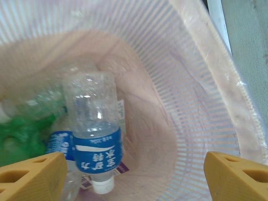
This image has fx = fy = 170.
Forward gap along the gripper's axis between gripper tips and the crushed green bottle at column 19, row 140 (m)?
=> 0.091 m in the pointing direction.
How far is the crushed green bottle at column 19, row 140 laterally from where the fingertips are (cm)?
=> 14.4 cm left or so.
